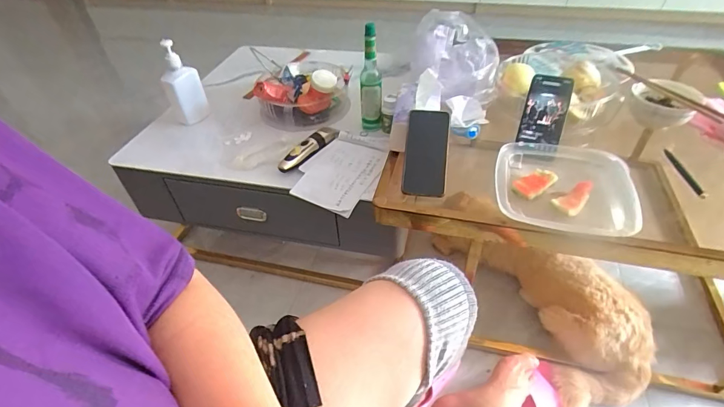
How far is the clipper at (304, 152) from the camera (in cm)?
86.9
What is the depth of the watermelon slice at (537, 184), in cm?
67.3
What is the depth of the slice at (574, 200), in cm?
63.4
